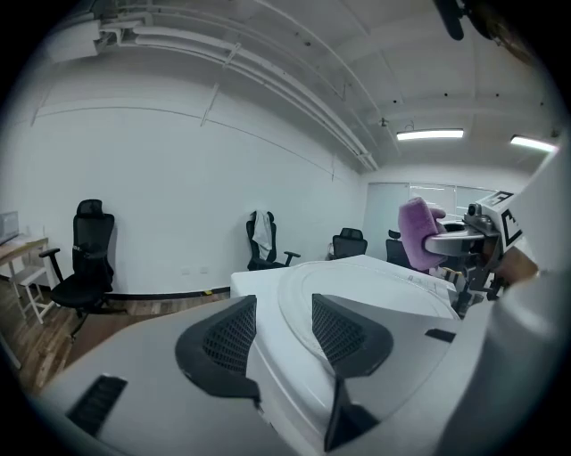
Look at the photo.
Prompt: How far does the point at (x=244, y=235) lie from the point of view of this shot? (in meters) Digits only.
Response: 1.734

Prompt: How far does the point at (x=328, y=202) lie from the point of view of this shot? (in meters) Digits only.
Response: 2.648

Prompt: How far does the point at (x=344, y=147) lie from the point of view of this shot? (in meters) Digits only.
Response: 2.809

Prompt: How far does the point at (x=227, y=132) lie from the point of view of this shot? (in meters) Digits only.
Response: 1.359

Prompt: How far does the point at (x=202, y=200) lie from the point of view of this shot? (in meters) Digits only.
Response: 1.366

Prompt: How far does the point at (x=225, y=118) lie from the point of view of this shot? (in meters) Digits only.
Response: 1.302

